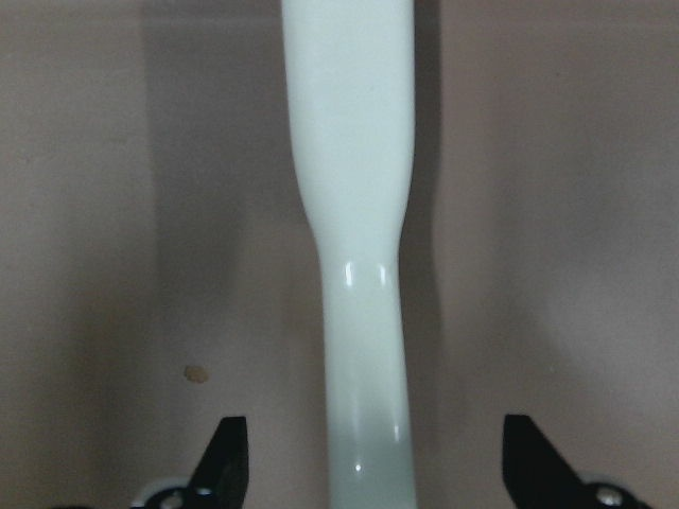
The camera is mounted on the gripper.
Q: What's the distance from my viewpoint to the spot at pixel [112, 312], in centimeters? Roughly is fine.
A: 20 cm.
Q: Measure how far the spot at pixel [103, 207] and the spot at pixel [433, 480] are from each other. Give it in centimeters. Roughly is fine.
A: 18 cm.
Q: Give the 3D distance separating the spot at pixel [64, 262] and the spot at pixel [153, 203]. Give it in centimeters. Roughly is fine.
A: 4 cm.
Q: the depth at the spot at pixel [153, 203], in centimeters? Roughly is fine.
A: 20 cm.
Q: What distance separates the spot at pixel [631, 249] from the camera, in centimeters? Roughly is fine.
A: 21 cm.
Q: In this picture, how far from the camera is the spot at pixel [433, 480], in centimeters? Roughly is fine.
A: 22 cm.
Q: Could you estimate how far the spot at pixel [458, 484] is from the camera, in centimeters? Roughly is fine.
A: 22 cm.
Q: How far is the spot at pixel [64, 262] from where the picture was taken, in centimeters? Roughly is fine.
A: 20 cm.
